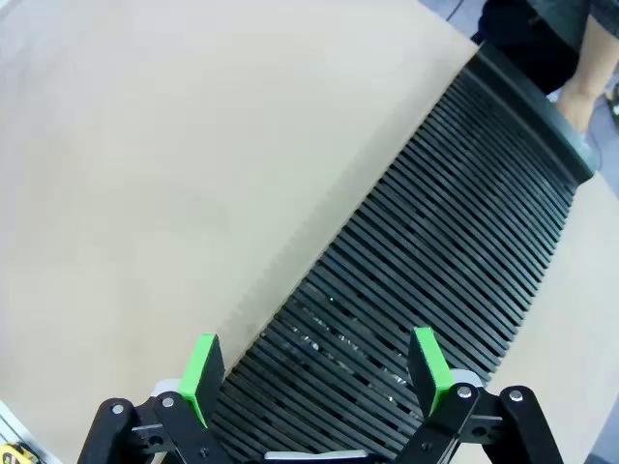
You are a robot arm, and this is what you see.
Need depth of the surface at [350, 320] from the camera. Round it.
0.24 metres

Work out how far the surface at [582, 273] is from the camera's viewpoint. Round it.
0.30 metres

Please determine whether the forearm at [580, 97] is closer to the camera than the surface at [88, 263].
no

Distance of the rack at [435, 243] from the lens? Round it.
0.26 metres

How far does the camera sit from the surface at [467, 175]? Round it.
0.27 metres

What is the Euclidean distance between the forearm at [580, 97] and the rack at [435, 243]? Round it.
0.28 metres

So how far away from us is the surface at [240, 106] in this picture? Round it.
0.27 metres

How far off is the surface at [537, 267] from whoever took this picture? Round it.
0.27 metres

